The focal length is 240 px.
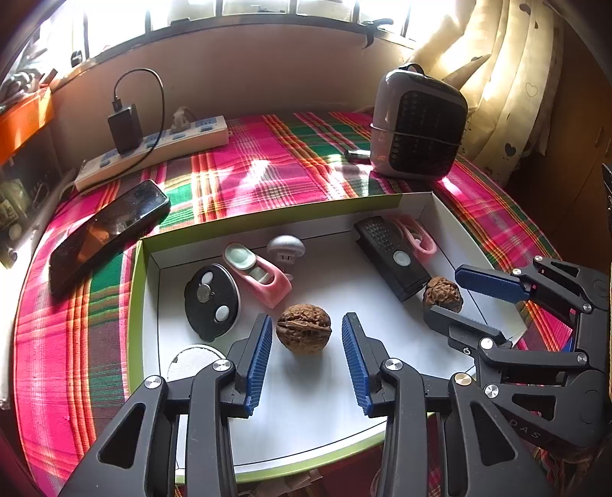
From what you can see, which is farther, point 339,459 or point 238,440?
point 238,440

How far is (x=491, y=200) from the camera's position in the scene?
0.275 meters

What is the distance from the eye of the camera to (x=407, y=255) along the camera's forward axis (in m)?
0.155

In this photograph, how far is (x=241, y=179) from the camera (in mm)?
234

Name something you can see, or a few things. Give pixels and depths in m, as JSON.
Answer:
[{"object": "black oval disc", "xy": [212, 302], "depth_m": 0.127}, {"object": "pink holder", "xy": [260, 273], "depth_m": 0.143}, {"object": "grey fan heater", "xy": [419, 122], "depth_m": 0.198}, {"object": "charger", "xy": [126, 129], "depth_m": 0.219}, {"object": "pink clip", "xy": [419, 239], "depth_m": 0.178}, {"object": "black phone", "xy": [107, 233], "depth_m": 0.165}]

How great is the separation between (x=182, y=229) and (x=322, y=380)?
0.128 meters

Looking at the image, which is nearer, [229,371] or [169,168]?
[229,371]

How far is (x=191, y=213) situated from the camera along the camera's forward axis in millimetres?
198

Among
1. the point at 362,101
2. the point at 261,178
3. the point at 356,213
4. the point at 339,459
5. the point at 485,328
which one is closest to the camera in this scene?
the point at 339,459

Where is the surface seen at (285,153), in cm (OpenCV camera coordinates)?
(-2.6, -13.7, 28.1)

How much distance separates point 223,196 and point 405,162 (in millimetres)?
200

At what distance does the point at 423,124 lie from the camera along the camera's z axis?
19.8 centimetres

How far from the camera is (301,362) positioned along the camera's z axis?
0.128 meters

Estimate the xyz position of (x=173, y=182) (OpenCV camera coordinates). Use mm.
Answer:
(-154, -90, 232)

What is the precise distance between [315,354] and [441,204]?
16.1 centimetres

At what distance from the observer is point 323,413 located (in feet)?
0.364

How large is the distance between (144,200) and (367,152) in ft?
0.898

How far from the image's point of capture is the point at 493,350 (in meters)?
0.083
